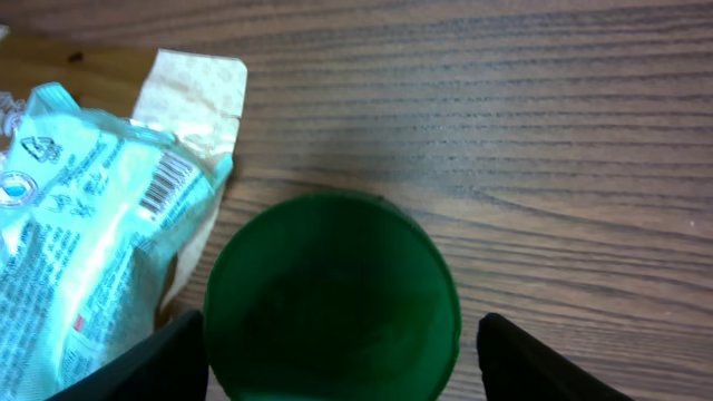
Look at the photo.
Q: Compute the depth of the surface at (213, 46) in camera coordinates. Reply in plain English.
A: The depth is 6.8 inches.
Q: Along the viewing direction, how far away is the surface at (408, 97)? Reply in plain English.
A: Close to 6.7 inches.
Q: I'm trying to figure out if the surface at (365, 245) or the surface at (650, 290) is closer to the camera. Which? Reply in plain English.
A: That would be the surface at (365, 245).
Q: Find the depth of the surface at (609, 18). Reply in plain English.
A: The camera is 6.5 inches from the surface at (609, 18).
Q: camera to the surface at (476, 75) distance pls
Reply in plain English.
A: Somewhere near 6.6 inches.
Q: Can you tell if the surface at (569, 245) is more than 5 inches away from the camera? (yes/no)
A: Yes
